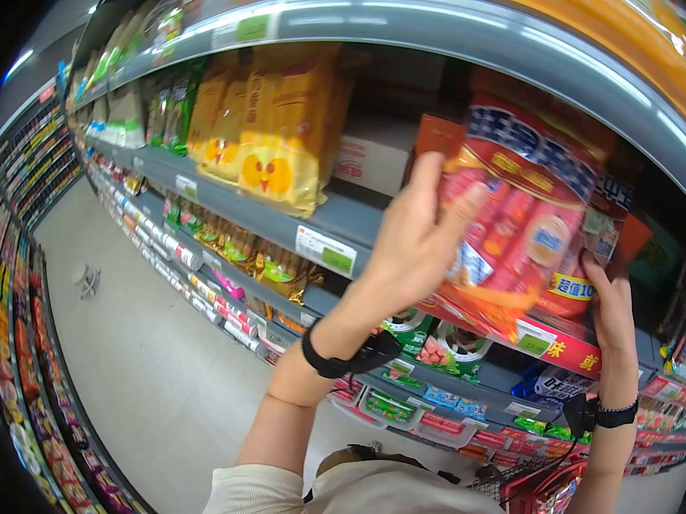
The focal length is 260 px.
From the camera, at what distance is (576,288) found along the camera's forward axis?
0.648 ft

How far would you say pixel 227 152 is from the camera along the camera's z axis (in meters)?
0.35

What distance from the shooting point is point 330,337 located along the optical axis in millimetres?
221

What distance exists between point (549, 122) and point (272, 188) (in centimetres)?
29.4

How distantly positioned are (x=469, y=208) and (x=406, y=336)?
320 mm

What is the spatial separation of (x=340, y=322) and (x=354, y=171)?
0.22m

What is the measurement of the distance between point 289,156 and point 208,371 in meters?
1.49

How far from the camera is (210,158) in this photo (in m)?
0.37

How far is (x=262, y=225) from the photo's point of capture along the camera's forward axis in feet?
1.14

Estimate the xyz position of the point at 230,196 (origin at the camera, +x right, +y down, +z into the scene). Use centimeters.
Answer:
(-16.9, -8.9, 36.0)

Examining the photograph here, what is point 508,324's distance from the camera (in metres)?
0.18

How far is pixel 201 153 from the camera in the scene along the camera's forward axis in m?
0.39

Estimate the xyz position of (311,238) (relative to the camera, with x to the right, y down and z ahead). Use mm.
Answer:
(-38, -22, 315)

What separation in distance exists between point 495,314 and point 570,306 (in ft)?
0.40

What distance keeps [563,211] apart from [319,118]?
26.0 cm

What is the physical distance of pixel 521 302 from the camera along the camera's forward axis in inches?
6.82

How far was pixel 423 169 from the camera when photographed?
18.3 centimetres

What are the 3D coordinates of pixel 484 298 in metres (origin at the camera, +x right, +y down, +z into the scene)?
(0.111, 0.033, 0.186)
